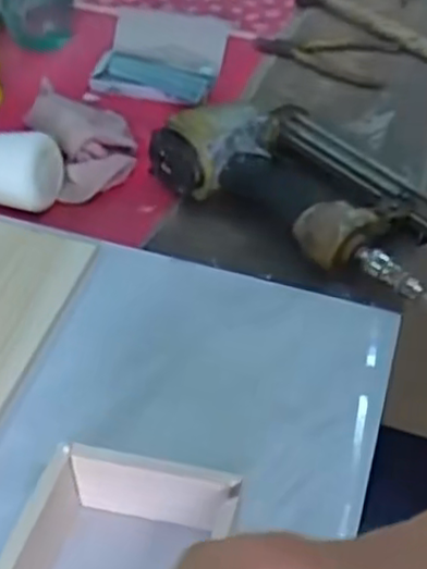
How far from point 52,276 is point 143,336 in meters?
0.096

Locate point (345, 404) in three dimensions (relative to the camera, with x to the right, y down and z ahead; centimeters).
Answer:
(8.7, 7.9, 48.1)

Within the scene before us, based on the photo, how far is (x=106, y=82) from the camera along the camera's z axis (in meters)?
0.763

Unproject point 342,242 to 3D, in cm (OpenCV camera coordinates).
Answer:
(9.6, -3.1, 55.1)

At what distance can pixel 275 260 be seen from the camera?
58.1cm

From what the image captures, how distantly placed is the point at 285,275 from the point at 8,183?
0.241 m

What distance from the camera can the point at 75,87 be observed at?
84.1cm

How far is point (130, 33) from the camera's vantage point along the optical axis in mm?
817

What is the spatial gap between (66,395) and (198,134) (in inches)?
9.96

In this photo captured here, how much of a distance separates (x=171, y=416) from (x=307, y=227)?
18.9 cm

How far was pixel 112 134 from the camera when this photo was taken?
2.215 ft

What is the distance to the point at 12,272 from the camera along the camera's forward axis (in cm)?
56.6

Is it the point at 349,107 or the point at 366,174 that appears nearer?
the point at 366,174

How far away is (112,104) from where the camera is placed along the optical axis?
77.1 centimetres

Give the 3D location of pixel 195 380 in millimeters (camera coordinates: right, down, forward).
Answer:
(-12, 65, 494)

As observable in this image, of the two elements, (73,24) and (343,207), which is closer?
(343,207)

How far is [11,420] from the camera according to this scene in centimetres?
47.8

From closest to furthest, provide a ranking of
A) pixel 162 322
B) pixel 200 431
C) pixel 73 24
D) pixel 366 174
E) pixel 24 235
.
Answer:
pixel 200 431 → pixel 162 322 → pixel 24 235 → pixel 366 174 → pixel 73 24

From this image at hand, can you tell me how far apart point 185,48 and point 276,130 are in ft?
0.716

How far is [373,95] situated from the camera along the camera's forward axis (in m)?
0.777

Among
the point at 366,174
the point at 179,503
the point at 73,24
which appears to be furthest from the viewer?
the point at 73,24

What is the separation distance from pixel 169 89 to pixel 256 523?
18.72 inches

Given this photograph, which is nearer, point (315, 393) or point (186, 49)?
point (315, 393)
